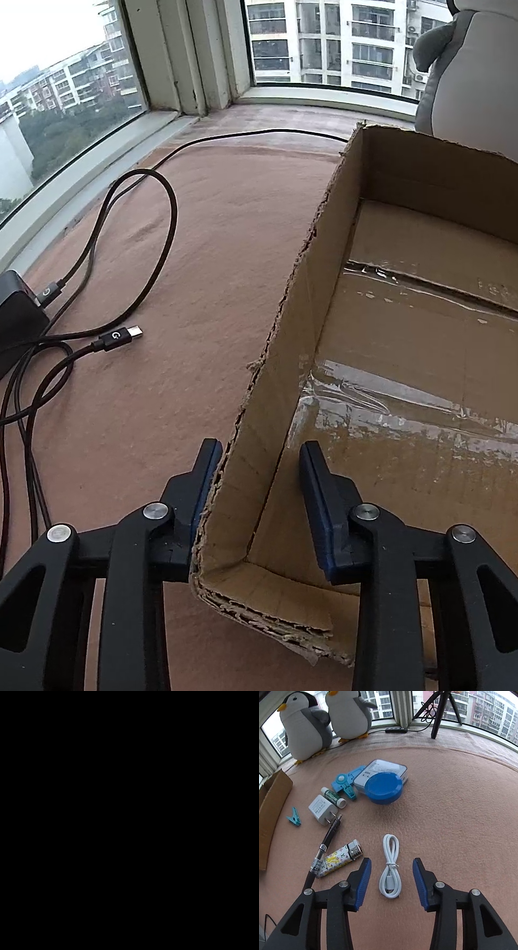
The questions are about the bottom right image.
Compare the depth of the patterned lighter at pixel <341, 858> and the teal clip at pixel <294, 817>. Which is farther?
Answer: The teal clip.
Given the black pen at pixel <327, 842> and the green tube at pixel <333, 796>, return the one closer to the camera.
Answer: The black pen.
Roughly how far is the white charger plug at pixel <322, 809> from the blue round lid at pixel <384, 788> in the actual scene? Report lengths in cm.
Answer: 10.2 centimetres.
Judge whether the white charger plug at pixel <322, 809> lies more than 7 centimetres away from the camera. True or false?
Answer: True.
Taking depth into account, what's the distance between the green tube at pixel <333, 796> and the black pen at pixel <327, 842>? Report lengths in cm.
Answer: 7.9 centimetres.
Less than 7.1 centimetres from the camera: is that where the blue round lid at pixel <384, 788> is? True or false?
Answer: False.
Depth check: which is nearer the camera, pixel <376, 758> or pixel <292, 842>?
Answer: Pixel <292, 842>.
